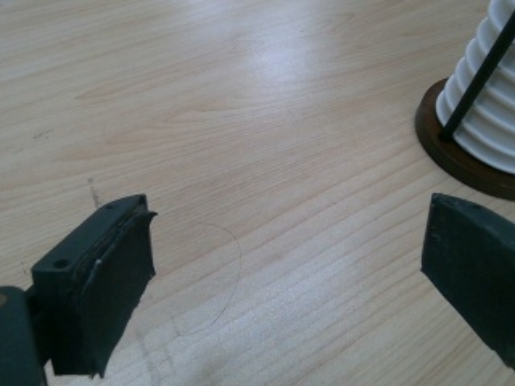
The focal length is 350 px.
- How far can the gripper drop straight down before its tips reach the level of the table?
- 71 mm
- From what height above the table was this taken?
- 168 mm
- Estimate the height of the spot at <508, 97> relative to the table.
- 53 mm
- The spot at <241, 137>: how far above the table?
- 0 mm
